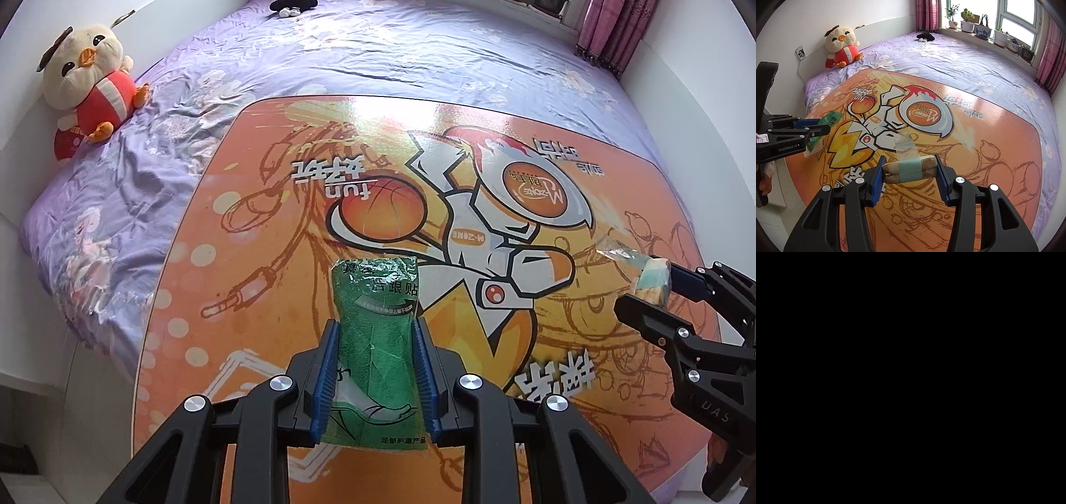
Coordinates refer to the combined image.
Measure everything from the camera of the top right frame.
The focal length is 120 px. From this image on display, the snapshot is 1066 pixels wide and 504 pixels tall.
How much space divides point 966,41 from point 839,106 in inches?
68.14

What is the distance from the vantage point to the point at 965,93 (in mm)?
250

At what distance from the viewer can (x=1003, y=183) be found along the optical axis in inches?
4.97

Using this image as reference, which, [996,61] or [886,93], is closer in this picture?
[886,93]

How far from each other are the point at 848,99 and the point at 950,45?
1.381 metres

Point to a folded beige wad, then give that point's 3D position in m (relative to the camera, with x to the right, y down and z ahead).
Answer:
[911, 170], at (0.000, 0.036, 0.097)

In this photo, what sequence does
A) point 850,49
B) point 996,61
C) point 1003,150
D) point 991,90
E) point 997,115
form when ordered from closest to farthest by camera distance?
point 1003,150 < point 997,115 < point 991,90 < point 850,49 < point 996,61

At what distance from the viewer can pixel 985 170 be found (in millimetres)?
144

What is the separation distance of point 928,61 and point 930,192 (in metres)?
0.969

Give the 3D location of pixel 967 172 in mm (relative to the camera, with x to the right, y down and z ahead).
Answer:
(79, 64, 146)

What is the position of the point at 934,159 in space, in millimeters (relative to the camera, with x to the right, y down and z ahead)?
(21, 28, 101)

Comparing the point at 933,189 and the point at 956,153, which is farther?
the point at 956,153

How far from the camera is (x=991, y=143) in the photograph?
170 mm

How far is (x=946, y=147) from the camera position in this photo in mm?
173

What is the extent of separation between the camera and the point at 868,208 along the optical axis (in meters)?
0.124

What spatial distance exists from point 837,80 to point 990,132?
102.8 cm

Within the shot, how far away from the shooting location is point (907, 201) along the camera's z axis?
5.14 inches

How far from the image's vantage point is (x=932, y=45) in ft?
3.626
